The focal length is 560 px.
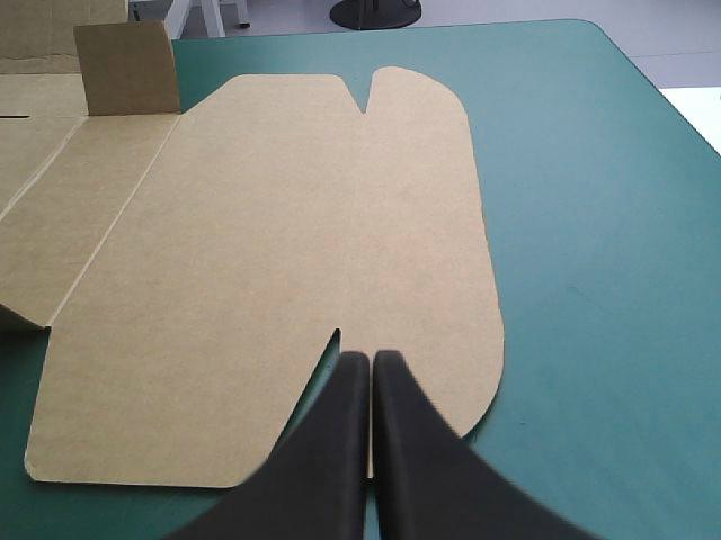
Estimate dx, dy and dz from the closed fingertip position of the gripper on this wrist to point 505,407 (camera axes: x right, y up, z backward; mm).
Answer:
(77, -56, -178)

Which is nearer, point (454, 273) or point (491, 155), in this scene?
point (454, 273)

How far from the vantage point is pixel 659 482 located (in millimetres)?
271

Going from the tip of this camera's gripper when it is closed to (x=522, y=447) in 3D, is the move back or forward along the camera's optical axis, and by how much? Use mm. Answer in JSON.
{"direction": "forward", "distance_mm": 162}

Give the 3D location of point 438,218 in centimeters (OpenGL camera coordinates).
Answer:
(6.0, 1.9, -41.8)

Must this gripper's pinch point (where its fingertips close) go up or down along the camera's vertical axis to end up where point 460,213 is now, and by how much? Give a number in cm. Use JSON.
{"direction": "up", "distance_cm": 5.6}

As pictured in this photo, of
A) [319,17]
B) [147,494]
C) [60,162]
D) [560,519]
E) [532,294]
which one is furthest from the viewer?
[319,17]

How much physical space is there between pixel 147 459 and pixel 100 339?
0.294 ft

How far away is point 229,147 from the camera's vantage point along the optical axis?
492mm

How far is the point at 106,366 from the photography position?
0.32m

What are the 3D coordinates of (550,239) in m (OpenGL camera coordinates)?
(0.137, 0.003, -0.402)

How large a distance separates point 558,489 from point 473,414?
0.05 metres

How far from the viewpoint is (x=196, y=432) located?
290mm

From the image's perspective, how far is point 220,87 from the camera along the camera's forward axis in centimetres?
57.9

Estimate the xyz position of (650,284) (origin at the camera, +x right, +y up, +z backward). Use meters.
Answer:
(0.191, -0.026, -0.369)

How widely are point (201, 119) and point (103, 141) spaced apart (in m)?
0.09

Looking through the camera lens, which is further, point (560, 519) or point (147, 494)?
point (147, 494)

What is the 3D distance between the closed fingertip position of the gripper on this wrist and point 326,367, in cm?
20.4

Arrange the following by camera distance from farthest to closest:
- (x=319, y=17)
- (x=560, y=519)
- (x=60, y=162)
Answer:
1. (x=319, y=17)
2. (x=60, y=162)
3. (x=560, y=519)

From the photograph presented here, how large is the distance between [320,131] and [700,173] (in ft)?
1.06

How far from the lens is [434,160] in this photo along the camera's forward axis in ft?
1.56

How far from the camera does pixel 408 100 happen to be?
1.824ft

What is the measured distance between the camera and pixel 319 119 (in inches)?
20.76

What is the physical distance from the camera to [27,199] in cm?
43.9

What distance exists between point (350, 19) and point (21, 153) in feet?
5.16

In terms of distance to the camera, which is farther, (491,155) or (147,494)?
(491,155)

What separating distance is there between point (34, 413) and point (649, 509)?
313 mm
